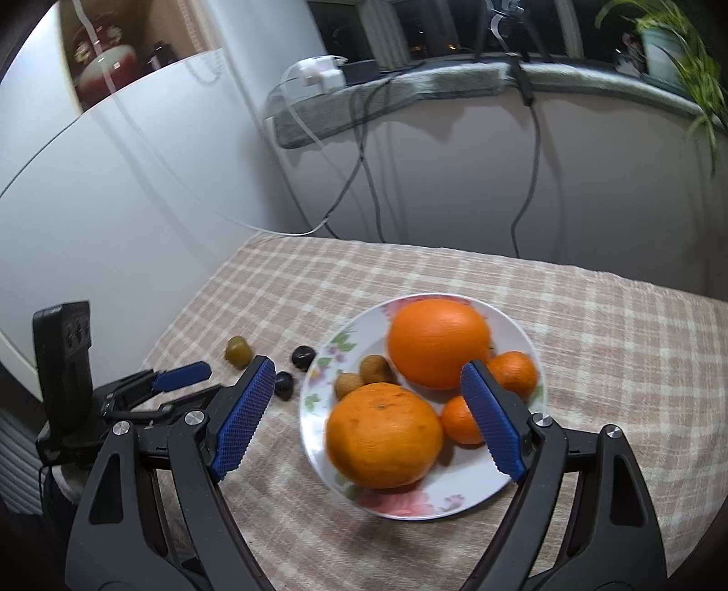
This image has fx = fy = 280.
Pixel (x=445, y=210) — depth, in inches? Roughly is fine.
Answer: 18 in
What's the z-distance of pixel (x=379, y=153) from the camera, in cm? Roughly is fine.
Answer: 43 cm
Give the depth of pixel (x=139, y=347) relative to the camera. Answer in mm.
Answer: 353 mm
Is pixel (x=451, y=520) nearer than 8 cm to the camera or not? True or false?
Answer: false
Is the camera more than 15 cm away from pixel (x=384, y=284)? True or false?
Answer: true
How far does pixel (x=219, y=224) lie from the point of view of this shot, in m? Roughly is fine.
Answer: 0.47 m
